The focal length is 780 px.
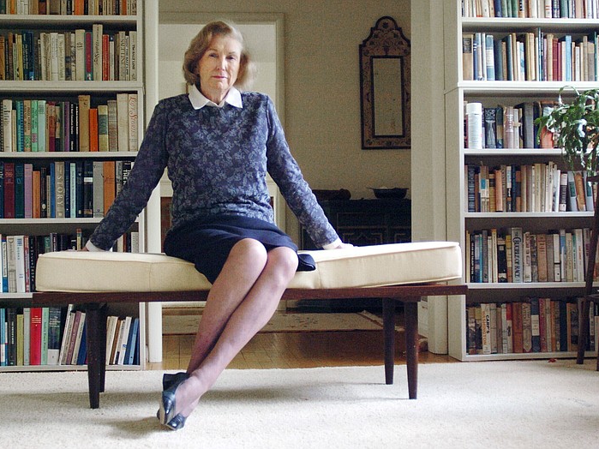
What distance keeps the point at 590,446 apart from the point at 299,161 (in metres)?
4.38

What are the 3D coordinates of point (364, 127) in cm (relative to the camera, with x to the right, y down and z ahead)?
(51, -76, 615)

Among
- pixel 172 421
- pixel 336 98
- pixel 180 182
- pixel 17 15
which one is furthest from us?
pixel 336 98

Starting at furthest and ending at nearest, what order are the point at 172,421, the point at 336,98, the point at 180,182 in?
the point at 336,98, the point at 180,182, the point at 172,421

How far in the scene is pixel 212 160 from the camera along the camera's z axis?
8.32 ft

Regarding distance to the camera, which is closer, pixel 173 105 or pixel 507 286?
pixel 173 105

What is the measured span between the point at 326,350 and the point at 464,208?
97 centimetres

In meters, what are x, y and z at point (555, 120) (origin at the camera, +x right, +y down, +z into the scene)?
(1.08, -0.44, 3.31)

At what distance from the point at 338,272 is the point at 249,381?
694 mm

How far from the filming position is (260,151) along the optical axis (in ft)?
8.50

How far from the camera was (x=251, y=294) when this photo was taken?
2215mm

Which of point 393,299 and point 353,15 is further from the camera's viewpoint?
point 353,15

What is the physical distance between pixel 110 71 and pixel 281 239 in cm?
152

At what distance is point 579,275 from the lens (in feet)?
11.9

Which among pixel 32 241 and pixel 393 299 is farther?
pixel 32 241

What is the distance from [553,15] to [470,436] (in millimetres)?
2336

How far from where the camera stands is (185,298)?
241 cm

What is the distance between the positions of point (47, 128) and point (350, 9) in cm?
336

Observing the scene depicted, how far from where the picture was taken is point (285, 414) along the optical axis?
7.53 ft

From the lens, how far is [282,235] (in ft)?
8.11

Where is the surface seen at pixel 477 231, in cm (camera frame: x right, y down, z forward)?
(83, 3, 367)

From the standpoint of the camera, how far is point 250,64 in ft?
9.00

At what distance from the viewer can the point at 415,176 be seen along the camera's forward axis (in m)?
4.03
